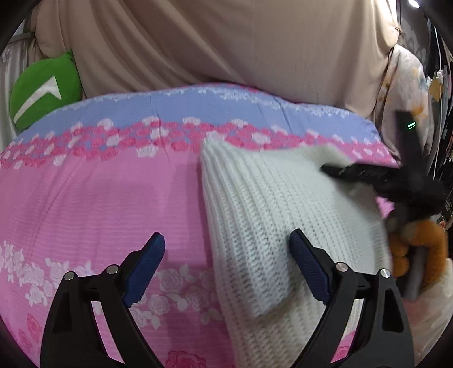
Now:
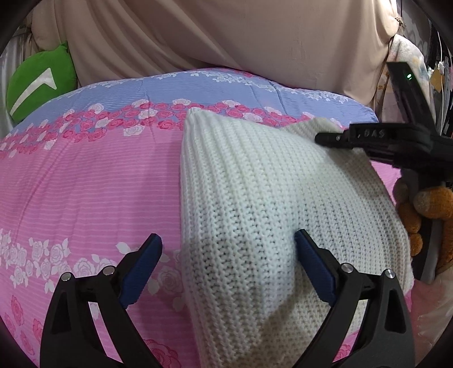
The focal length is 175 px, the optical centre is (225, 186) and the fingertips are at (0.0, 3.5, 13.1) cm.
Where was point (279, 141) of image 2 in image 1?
[293, 173]
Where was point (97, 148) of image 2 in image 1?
[111, 168]
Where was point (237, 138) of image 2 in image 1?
[257, 172]
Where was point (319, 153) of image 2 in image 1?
[327, 183]
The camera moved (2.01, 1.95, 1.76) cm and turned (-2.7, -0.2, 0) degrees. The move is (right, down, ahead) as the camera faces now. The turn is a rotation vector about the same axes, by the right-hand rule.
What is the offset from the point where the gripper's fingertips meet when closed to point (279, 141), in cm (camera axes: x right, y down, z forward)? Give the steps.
In image 1: (293, 173)
Lens distortion: small
Corrected for the turn = (293, 173) rotated by (2.7, 0.2, 0) degrees = (294, 165)
Disparity in y = 165 - 141 = 24 px
Pixels from centre = 165 - 186 = -21 px
Depth = (focal length * move down - pixels from centre * move ahead) / disparity = (175 * 1.95 - (-21) * 1.76) / 24 = (341.25 - (-36.96)) / 24 = 378.21 / 24 = 15.8 cm
Right of the camera ~ 5.2 cm
Down from the camera ~ -4.3 cm
From the fingertips = (right, down, depth) - fingertips = (5.2, -4.3, 15.8) - (0.0, 3.5, 13.1) = (5.2, -7.8, 2.7) cm
Would closing now pinch that exact spot? no
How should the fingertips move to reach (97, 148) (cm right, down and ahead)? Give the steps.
In image 1: (111, 168)
Lens distortion: too large to triangulate
Depth by eye ~ 20.7 cm
Right of the camera ~ -19.4 cm
Down from the camera ~ -5.7 cm
From the fingertips = (right, down, depth) - fingertips = (-19.4, -5.7, 20.7) - (0.0, 3.5, 13.1) = (-19.4, -9.2, 7.6) cm
Would closing now pinch that exact spot? no
